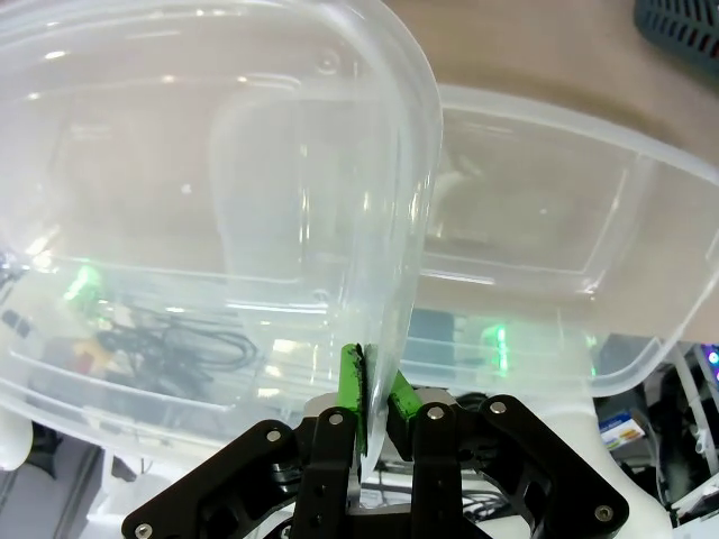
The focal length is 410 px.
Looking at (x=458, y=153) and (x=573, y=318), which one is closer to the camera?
(x=458, y=153)

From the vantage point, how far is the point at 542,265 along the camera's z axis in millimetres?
335

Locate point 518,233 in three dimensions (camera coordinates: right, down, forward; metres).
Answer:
(0.130, -0.037, 0.317)

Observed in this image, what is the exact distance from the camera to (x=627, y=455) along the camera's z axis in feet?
5.304

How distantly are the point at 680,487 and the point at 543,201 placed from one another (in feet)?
5.633

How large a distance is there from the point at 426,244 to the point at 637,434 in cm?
154.3

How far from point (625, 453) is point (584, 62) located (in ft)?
6.834

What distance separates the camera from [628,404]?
124.1 centimetres

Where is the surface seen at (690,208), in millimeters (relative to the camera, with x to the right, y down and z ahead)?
(291, -61, 272)

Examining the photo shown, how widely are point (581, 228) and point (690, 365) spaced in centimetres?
187.9

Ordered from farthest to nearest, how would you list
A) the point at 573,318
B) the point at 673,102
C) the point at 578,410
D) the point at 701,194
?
the point at 578,410, the point at 573,318, the point at 701,194, the point at 673,102

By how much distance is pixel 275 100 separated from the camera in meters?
0.212

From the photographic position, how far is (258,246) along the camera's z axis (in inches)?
9.93

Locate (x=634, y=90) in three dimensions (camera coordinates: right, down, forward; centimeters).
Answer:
(19.7, -13.5, 22.5)

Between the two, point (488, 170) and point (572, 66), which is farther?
point (488, 170)

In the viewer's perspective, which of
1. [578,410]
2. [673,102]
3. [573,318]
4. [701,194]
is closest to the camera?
[673,102]

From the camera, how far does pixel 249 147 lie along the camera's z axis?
22.5 centimetres

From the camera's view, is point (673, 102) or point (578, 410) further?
point (578, 410)

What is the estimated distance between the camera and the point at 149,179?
235mm

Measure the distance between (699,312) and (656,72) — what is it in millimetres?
283

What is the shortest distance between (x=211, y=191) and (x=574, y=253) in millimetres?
292

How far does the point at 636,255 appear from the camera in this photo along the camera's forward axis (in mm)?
312

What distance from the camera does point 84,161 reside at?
227mm
